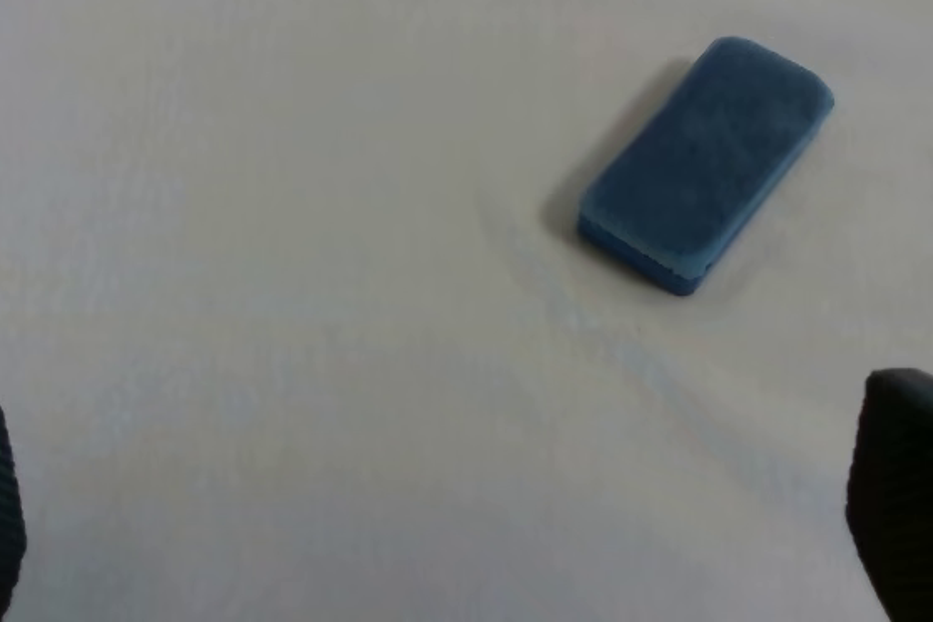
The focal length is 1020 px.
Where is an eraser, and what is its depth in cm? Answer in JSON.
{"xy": [706, 178], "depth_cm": 39.0}
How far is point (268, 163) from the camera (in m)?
0.417
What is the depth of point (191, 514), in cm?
35.0
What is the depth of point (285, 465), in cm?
35.9
